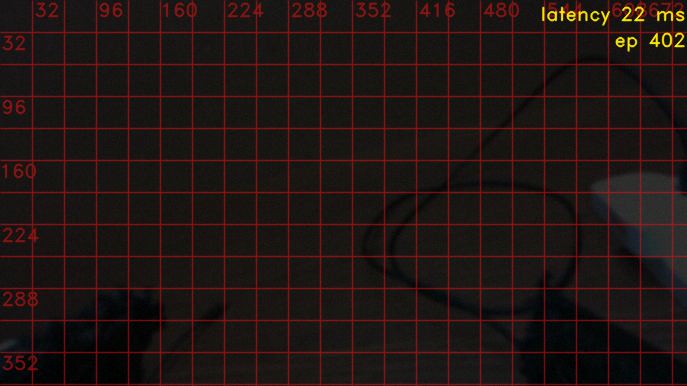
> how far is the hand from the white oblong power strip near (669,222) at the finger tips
26.7 centimetres.
